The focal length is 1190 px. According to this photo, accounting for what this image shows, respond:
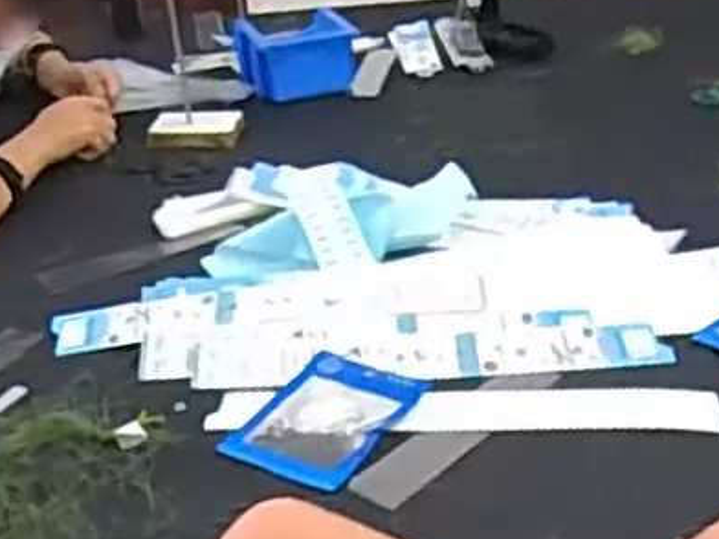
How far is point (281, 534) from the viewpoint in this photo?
0.132 m

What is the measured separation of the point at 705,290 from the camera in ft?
3.259

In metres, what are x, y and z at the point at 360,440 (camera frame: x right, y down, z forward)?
(0.001, 0.122, 0.844)

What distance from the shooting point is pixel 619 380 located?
923mm

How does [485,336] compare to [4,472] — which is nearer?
[4,472]

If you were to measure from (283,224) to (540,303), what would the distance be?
0.265m

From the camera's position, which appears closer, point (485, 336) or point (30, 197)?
point (485, 336)

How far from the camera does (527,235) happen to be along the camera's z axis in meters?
1.087

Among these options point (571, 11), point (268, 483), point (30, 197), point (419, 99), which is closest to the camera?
point (268, 483)

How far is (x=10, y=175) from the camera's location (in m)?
1.312

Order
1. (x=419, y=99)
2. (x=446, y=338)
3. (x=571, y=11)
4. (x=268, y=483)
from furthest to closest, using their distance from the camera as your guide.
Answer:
(x=571, y=11) → (x=419, y=99) → (x=446, y=338) → (x=268, y=483)

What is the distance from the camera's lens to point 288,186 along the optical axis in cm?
124.1

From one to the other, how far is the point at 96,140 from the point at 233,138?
16.7 centimetres

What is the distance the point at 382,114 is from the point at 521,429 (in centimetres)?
82.5

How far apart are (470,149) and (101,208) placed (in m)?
0.453

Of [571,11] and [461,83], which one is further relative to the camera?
[571,11]

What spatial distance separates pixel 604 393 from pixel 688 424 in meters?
0.063

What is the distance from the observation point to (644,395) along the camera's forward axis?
878 millimetres

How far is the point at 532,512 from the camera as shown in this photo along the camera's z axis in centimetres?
78.5

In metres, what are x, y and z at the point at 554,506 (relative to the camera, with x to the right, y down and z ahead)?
(0.129, 0.157, 0.789)

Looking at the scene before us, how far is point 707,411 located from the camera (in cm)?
86.2

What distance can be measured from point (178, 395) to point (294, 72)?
79.1cm

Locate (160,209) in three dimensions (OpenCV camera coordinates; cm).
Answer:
(-20.5, -6.1, 122.4)
